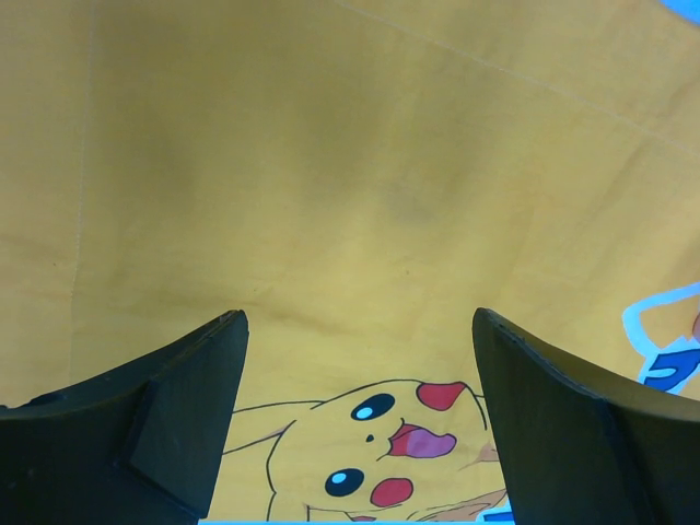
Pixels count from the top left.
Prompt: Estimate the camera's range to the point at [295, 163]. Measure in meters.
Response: around 0.177 m

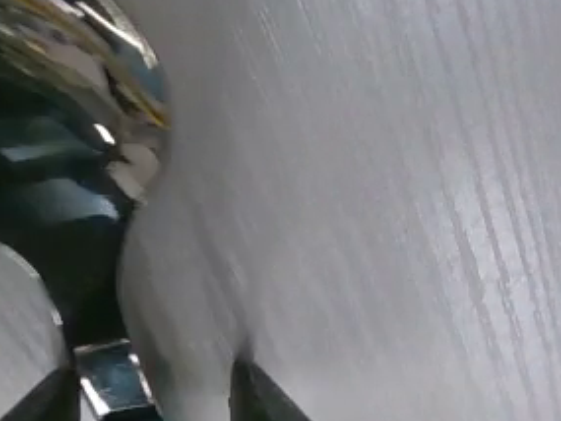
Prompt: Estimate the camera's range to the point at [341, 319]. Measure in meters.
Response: around 0.139 m

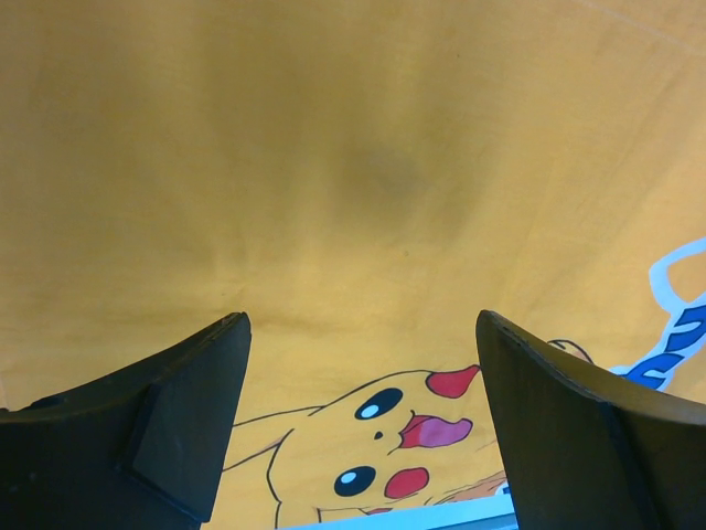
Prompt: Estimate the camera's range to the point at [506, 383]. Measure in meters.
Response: around 0.115 m

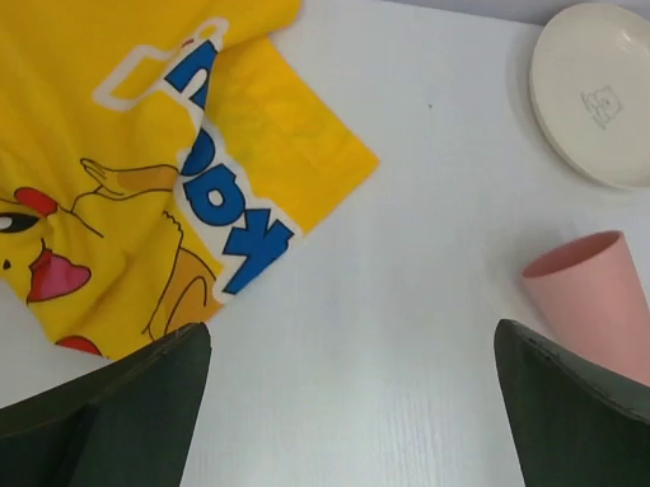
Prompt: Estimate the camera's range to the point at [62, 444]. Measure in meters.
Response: around 0.076 m

